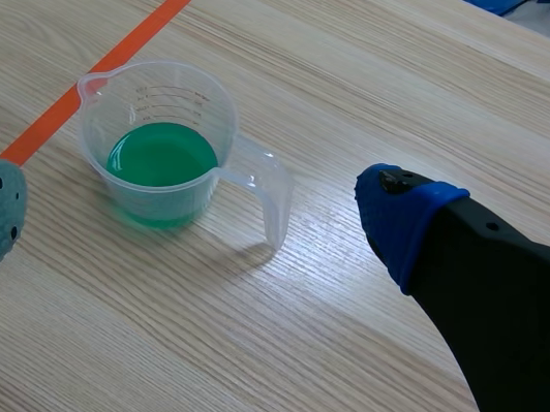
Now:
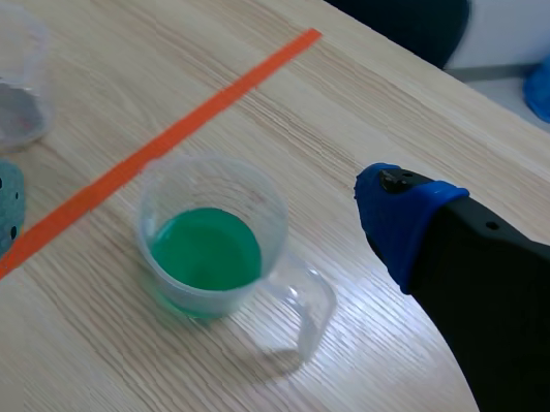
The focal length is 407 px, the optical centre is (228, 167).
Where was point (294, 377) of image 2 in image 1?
[268, 266]
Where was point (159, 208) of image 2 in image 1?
[103, 126]
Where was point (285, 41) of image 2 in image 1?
out of view
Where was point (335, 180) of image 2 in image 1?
[285, 83]
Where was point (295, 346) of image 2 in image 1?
[264, 239]
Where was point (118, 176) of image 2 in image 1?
[59, 111]
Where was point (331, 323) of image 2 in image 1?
[295, 212]
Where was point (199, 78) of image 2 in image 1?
[127, 3]
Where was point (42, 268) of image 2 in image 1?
out of view
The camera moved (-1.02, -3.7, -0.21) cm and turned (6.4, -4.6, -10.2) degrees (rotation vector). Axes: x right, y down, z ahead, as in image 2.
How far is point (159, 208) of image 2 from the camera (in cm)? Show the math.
Match in image 1: (103, 126)
Lens distortion: small
With the camera's turn undone = (103, 126) rotated by (-6.4, 4.6, 10.2) degrees = (144, 154)
Shift in y = 154 - 208 = -54 px
Pixels from centre = 154 - 167 = -13 px
Depth = (focal length * move down - pixels from centre * move ahead) / shift = (407 * (-3.7) - (-13) * (-0.21)) / (-54) = (-1505.9 - 2.73) / (-54) = -1508.63 / (-54) = 27.9 cm
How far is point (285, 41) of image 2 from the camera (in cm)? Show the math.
Match in image 1: out of view, so can't triangulate
Estimated depth ~ 48.2 cm
